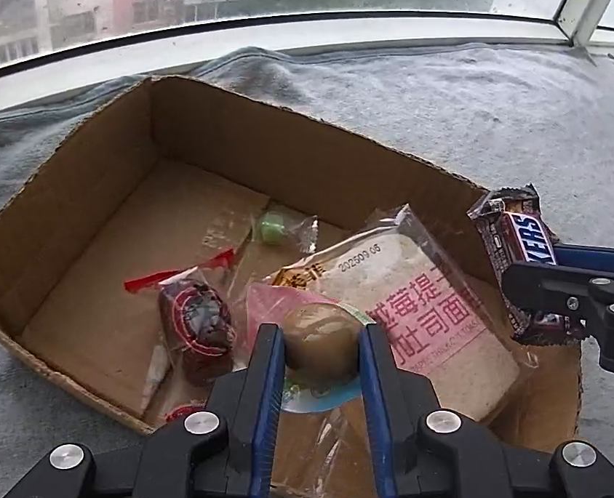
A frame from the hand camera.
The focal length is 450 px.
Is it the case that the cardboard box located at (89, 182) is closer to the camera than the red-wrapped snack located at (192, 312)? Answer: No
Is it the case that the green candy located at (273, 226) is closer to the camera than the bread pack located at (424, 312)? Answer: No
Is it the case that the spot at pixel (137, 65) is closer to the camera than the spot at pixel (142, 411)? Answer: No
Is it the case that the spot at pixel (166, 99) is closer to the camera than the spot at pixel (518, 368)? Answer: No
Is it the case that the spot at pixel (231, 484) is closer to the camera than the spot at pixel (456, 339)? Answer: Yes
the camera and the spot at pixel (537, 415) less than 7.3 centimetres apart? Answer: No
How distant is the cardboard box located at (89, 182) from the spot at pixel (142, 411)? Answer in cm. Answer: 11.8 centimetres
